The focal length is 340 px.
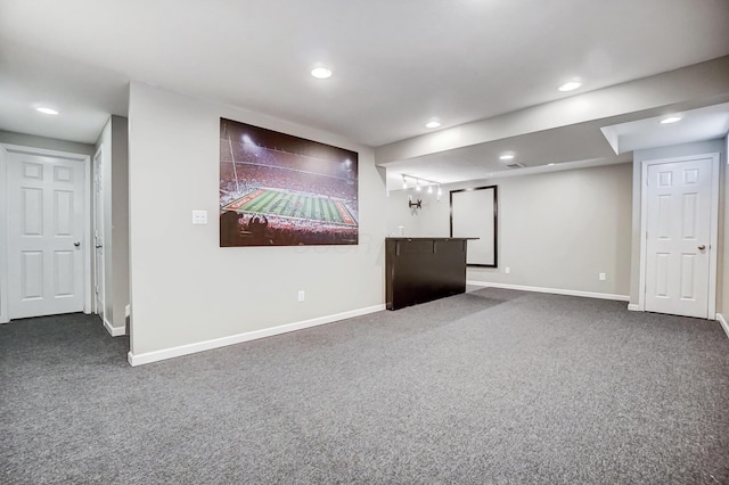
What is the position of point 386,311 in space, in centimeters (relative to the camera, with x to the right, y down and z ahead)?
(31, 95, 468)

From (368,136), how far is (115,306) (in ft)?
11.1

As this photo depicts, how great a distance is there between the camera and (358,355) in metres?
2.90

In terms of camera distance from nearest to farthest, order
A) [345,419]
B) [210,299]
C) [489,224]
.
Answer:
[345,419]
[210,299]
[489,224]

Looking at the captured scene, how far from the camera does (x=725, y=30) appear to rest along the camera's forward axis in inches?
80.6

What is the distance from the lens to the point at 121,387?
2289 mm

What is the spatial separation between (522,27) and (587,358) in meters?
2.56

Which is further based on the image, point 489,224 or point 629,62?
point 489,224

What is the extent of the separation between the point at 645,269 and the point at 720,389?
2974 millimetres

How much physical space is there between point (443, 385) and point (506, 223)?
5251 millimetres

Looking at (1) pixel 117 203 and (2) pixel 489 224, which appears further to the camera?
(2) pixel 489 224

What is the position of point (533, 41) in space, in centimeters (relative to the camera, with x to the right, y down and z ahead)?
(109, -129, 217)

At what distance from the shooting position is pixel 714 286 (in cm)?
419

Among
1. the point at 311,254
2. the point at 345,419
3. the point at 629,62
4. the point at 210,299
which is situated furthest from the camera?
the point at 311,254

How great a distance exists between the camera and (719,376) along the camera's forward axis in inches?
96.7

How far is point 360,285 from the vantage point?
4.48m

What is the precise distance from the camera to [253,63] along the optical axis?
245 cm

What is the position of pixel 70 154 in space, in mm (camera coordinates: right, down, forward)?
(-3785, -1135, 4348)

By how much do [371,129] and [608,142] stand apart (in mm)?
2589

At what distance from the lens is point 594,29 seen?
2039 mm

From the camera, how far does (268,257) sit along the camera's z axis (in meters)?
3.52

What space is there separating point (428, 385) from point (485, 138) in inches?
103

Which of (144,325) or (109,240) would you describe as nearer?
(144,325)
